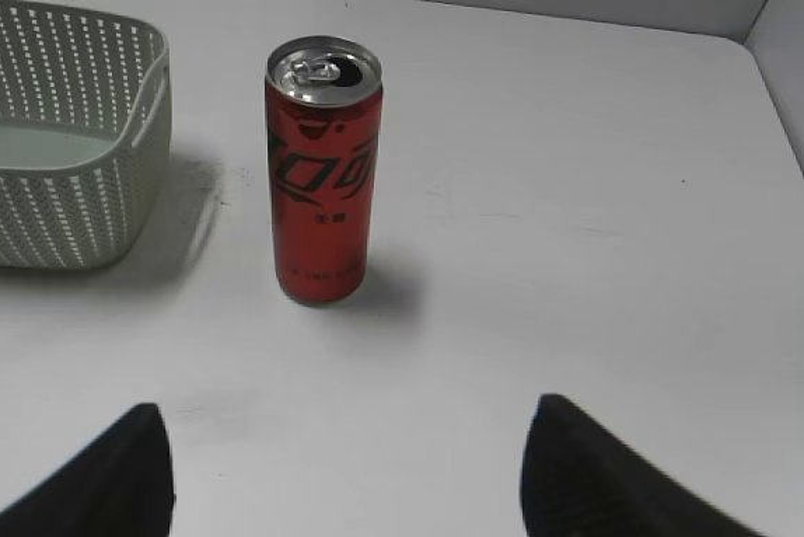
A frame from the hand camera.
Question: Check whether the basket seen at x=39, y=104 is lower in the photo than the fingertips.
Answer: no

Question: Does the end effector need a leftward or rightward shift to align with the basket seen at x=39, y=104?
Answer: left

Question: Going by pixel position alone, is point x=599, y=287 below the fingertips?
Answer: no

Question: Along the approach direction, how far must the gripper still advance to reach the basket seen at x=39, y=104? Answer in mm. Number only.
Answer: 388

